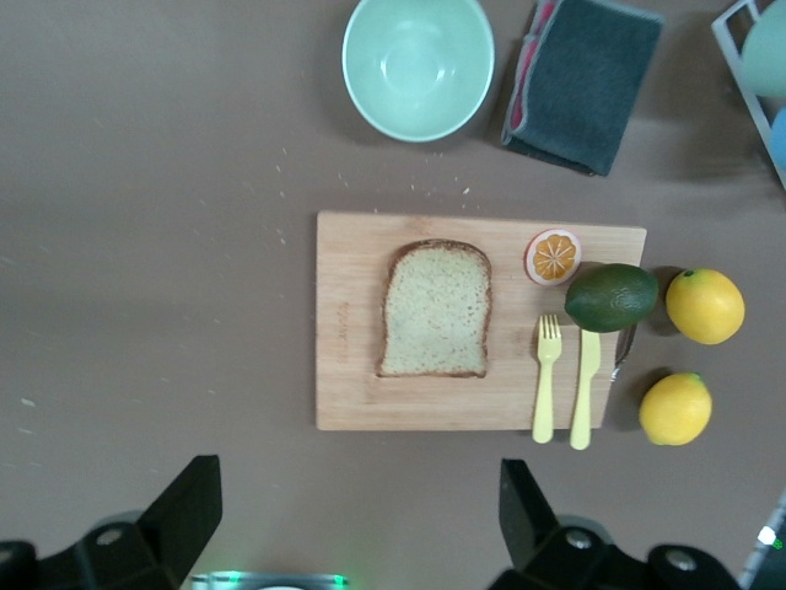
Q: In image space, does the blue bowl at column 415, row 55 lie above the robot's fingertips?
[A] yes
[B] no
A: A
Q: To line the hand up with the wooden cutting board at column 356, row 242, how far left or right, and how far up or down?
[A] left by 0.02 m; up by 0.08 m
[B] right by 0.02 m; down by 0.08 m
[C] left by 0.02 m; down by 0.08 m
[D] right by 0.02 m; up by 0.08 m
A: A
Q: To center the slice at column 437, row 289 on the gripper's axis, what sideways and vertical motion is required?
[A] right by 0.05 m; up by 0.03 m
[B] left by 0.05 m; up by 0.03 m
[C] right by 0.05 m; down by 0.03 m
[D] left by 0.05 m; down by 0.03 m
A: A
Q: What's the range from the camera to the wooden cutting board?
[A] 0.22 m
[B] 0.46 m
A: B
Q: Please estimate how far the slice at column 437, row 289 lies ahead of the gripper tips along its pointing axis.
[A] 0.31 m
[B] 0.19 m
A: A
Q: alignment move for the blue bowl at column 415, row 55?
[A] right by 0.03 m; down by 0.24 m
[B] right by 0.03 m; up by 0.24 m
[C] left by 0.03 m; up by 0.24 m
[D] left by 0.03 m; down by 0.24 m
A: B
